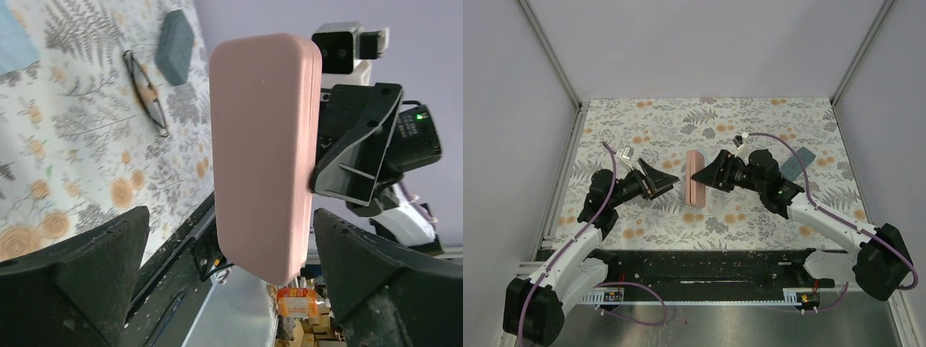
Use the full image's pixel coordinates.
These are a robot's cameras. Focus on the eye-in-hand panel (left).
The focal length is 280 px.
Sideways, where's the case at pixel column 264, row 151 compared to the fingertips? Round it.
2 cm to the right, roughly.

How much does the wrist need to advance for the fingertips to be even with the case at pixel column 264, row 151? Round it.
About 4 cm.

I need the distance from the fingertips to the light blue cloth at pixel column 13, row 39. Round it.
About 29 cm straight-line.

